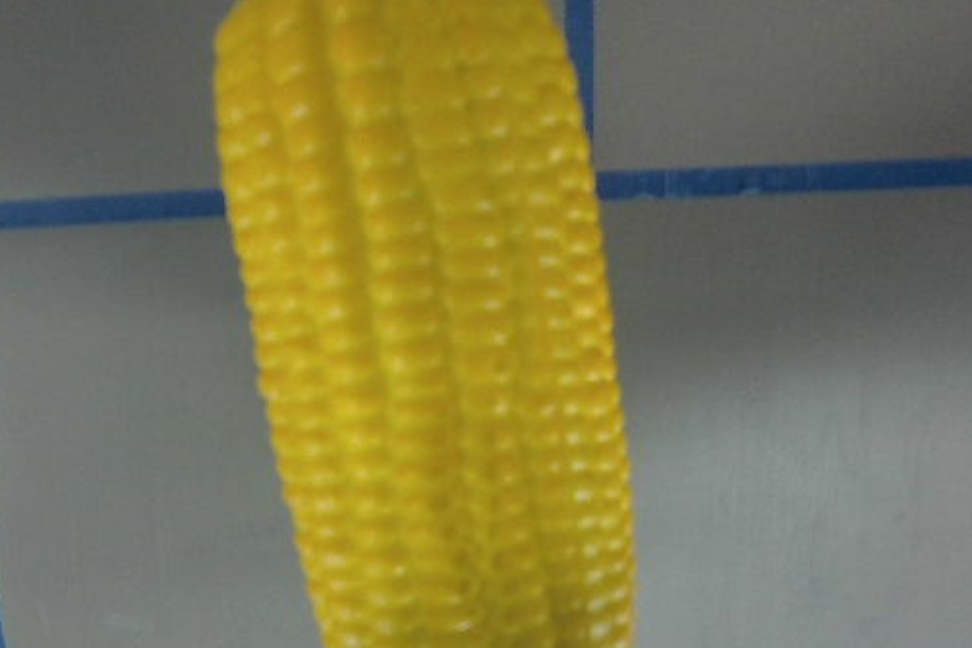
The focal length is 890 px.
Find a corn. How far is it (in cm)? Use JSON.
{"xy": [404, 144], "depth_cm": 11.4}
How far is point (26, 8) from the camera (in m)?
0.291
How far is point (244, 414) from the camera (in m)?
0.322
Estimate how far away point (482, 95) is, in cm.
11.5
